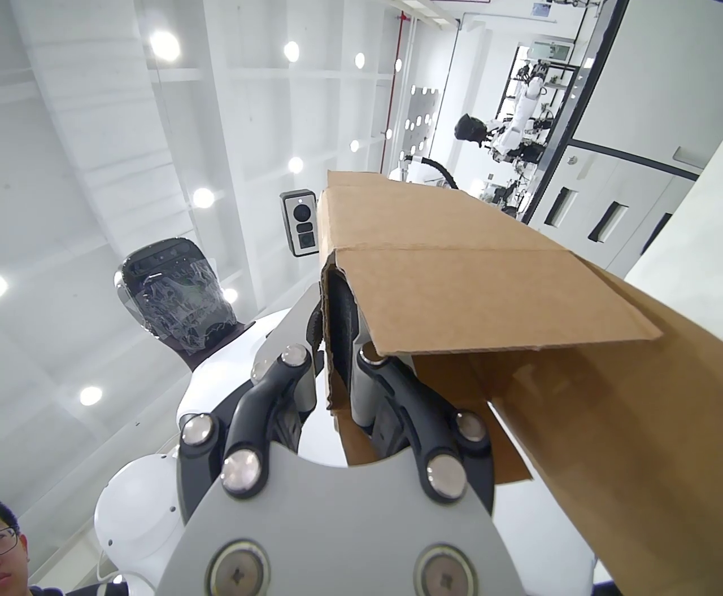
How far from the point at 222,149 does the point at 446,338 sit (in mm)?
3953

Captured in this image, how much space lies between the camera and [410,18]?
499.9cm

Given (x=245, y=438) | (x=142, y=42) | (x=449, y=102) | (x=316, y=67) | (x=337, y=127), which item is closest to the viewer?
(x=245, y=438)

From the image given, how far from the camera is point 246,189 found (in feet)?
12.30

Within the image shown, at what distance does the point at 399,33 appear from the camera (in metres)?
5.19

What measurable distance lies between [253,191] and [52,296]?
8.289 ft

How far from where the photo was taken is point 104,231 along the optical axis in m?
2.51

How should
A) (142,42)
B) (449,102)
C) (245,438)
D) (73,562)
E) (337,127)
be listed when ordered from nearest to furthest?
1. (245,438)
2. (142,42)
3. (73,562)
4. (337,127)
5. (449,102)

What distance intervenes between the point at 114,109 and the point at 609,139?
334.2 cm

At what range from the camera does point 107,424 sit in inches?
122.70

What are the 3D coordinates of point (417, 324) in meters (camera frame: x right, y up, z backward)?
(0.022, -0.011, -0.087)

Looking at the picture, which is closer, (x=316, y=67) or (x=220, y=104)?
(x=220, y=104)

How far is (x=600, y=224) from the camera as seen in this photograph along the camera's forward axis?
29.05 inches

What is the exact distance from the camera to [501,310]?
9.5 cm

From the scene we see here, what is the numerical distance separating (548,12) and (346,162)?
4519 millimetres

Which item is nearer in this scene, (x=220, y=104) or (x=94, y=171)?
(x=94, y=171)

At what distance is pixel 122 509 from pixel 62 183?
3.20 meters

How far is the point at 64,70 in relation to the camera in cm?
183.0

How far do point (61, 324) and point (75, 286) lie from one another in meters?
0.39

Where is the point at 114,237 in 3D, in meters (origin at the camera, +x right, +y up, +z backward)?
(-2.255, 0.515, -2.553)

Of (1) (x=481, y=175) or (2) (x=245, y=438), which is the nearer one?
(2) (x=245, y=438)

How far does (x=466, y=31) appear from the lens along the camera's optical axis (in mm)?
4999

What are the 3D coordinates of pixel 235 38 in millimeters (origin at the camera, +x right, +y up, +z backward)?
(-1371, 3083, -3116)
